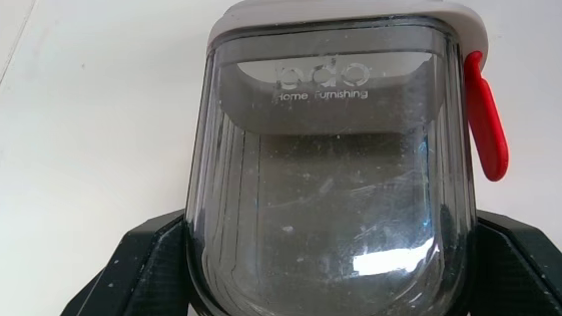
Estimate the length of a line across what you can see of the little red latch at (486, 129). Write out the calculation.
Real size ~ 3.2 cm
Opposite edges: (467, 58), (500, 178)
Size in the image = sqrt((500 - 467)**2 + (178 - 58)**2) = 124 px
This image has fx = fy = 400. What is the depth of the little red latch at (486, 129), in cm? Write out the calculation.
Distance = focal length * real size / size in the image = 400 * 3.2 / 124 = 10.3 cm
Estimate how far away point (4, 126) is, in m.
0.160
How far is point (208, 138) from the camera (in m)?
0.095
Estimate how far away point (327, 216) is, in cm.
8.5
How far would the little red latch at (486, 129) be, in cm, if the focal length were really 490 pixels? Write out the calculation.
Distance = focal length * real size / size in the image = 490 * 3.2 / 124 = 12.6 cm
